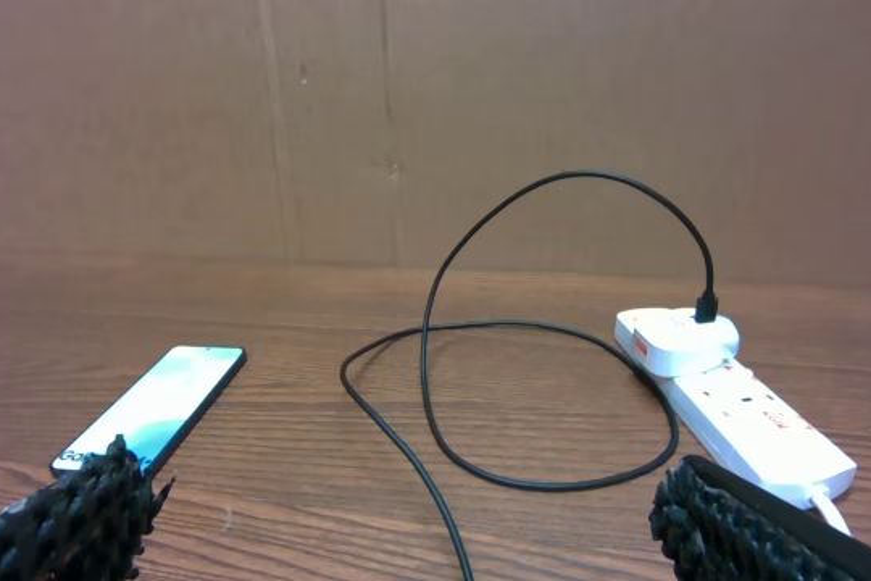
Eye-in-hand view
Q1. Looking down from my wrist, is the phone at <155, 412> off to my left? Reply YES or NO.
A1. YES.

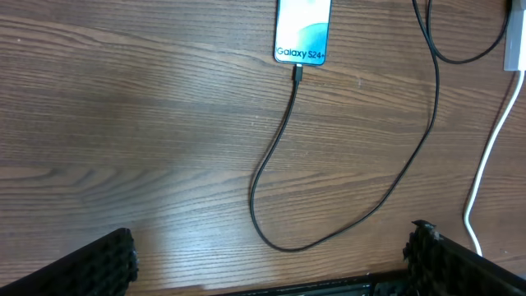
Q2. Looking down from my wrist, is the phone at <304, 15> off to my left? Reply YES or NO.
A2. NO.

